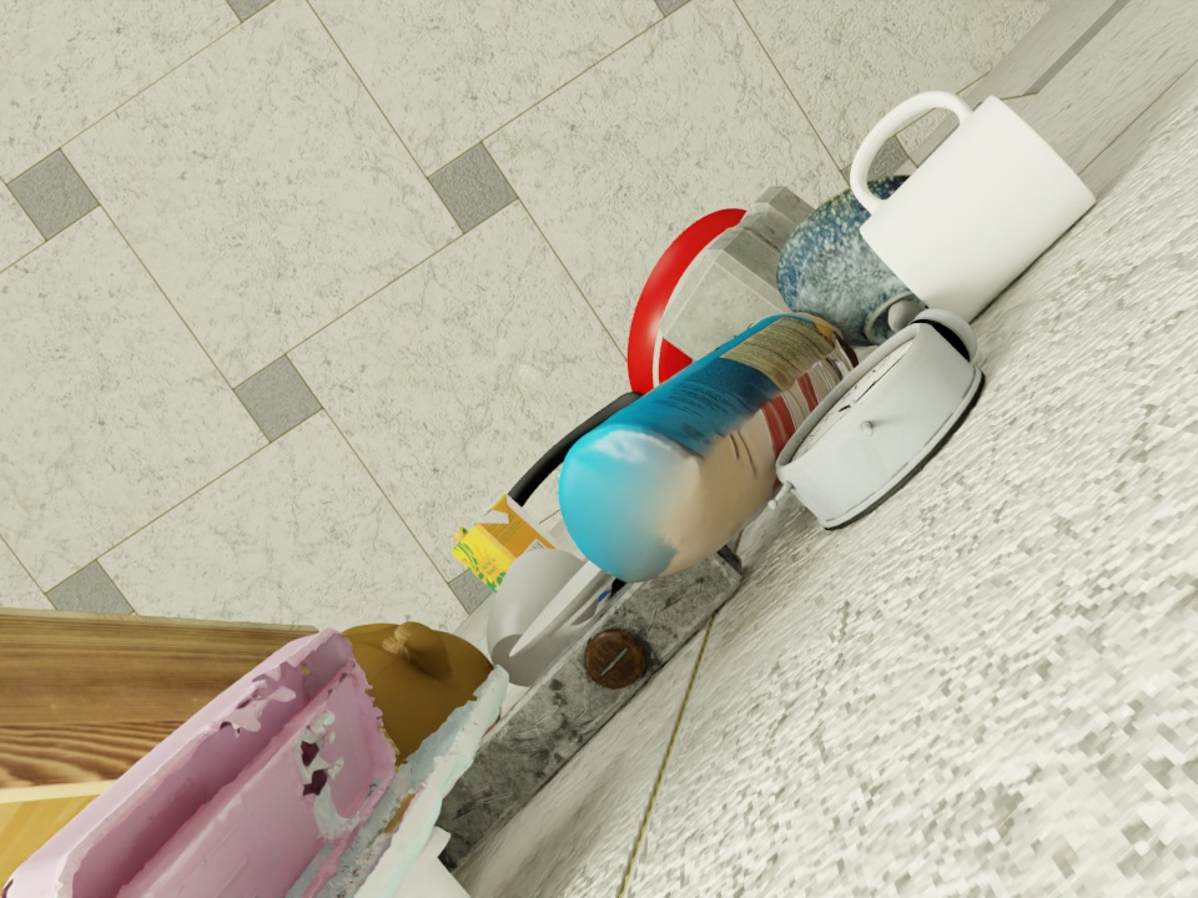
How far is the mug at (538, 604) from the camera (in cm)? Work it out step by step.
Opposite edges: (595, 566), (509, 680)
Real size: about 10.0 cm
Size in the image = sqrt((595 - 509)^2 + (680 - 566)^2) = 143 px
Focal length: about 1150 px
Distance = focal length * real size / size in the image = 1150 * 10.0 / 143 = 80.4 cm
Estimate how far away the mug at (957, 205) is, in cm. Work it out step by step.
Opposite edges: (885, 115), (1029, 267)
Real size: about 10.6 cm
Size in the image = sqrt((1029 - 885)^2 + (267 - 115)^2) = 209 px
Distance = focal length * real size / size in the image = 1150 * 10.6 / 209 = 58.3 cm
